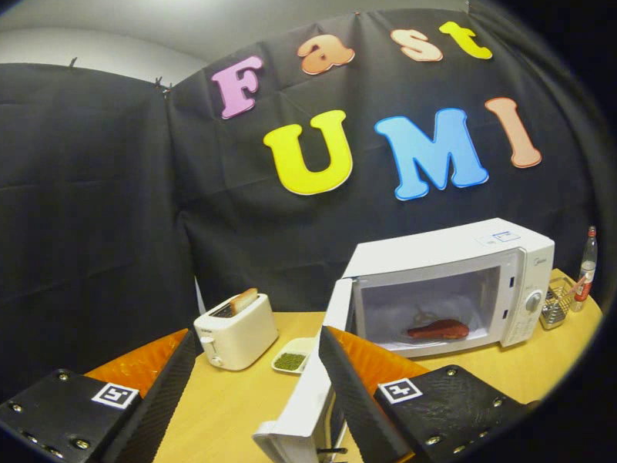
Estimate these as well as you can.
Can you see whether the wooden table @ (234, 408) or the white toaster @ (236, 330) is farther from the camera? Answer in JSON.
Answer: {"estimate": "white toaster"}
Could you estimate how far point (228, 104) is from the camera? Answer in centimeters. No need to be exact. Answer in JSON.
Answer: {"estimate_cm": 89}
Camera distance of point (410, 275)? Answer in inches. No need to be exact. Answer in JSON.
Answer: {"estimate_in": 14}
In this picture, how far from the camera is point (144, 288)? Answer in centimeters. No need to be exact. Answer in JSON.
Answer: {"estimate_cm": 71}
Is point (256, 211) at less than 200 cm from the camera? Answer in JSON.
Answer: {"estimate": true}
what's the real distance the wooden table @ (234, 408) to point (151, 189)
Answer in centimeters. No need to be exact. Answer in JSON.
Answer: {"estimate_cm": 87}
